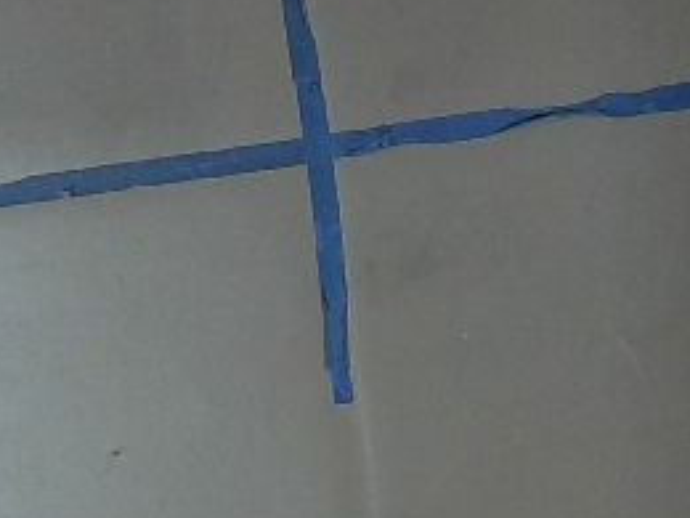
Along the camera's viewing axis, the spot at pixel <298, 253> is 47.1 centimetres out.
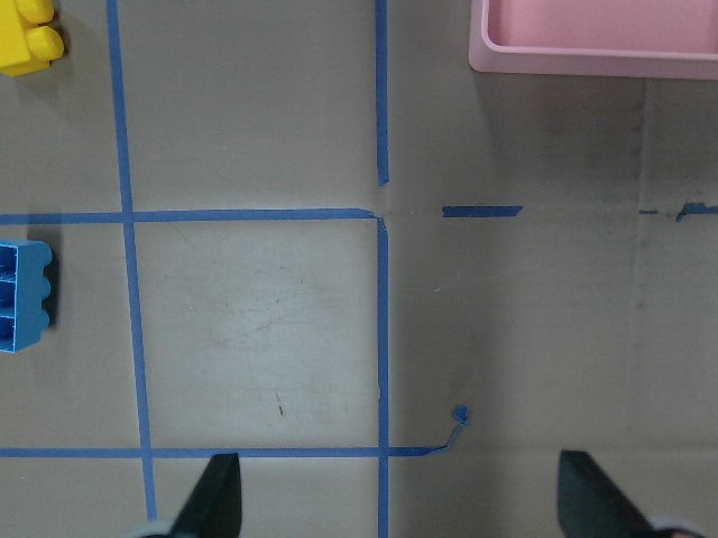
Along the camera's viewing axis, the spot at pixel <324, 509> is 53.5 centimetres out.
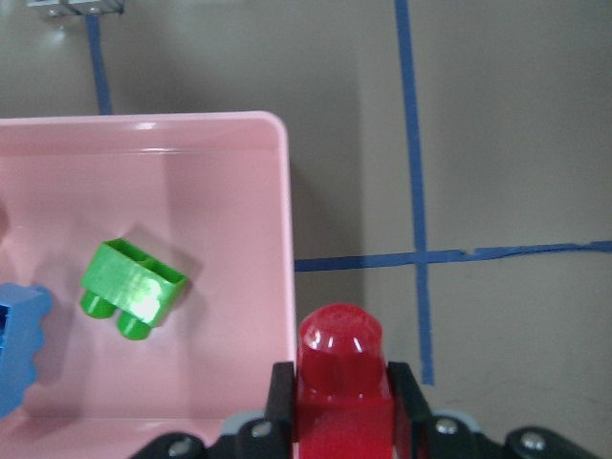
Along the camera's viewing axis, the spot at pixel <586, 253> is 34.5 centimetres out.
